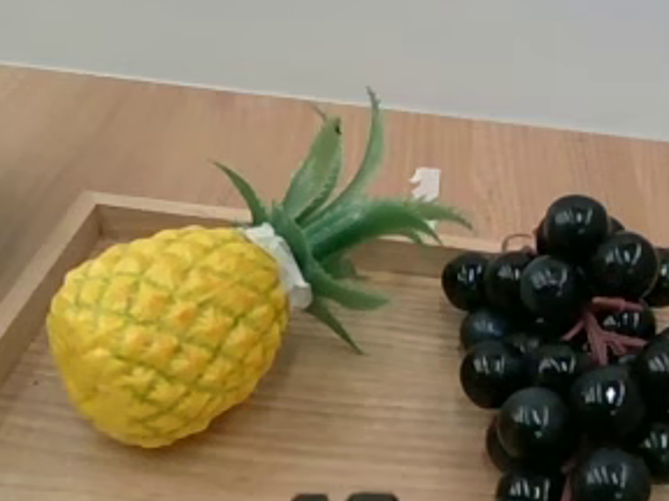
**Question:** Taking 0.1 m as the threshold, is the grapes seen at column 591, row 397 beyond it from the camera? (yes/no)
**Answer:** Yes.

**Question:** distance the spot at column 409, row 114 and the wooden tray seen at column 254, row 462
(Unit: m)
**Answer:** 0.259 m.

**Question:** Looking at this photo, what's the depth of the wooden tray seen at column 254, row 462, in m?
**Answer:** 0.272 m.

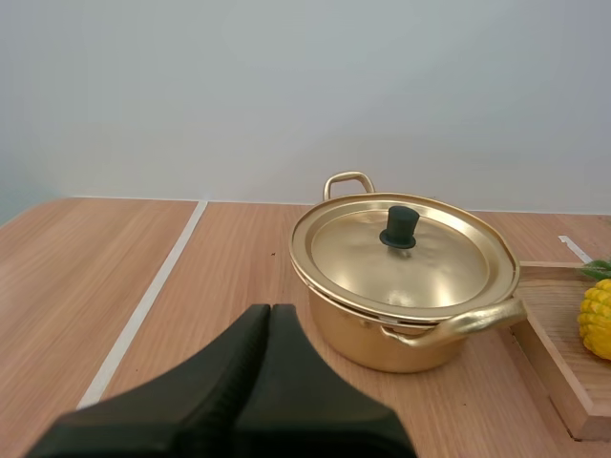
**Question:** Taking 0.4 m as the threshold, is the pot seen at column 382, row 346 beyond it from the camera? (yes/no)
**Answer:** No.

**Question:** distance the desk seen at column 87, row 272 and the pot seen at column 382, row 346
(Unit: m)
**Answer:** 0.296 m.

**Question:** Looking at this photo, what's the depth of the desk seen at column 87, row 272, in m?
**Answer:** 0.365 m.

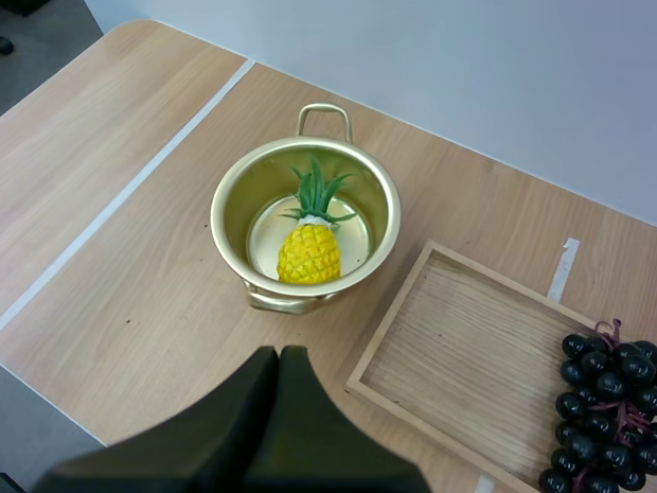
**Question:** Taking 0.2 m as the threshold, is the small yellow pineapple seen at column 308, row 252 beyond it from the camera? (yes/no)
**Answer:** Yes.

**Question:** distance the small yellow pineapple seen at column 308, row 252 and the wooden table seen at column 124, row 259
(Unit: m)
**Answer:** 0.205 m.

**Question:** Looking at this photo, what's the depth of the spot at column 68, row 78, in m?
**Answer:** 0.548 m.

